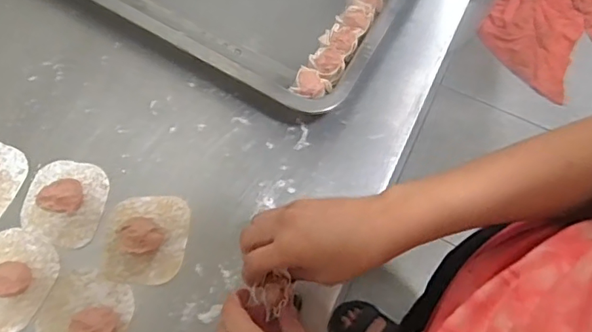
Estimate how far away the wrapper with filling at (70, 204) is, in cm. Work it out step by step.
Edges: (90, 163), (57, 247)
Real span ≈ 8.5 cm
Span in the image = √((90 − 57)² + (247 − 163)²) = 90 px
Focal length ≈ 500 px
Depth = focal length × real span ÷ span in the image = 500 × 8.5 ÷ 90 = 47.2 cm
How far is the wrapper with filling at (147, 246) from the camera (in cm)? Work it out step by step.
Edges: (147, 196), (147, 285)
Real span ≈ 8.1 cm
Span in the image = 285 − 196 = 89 px
Depth = focal length × real span ÷ span in the image = 500 × 8.1 ÷ 89 = 45.5 cm
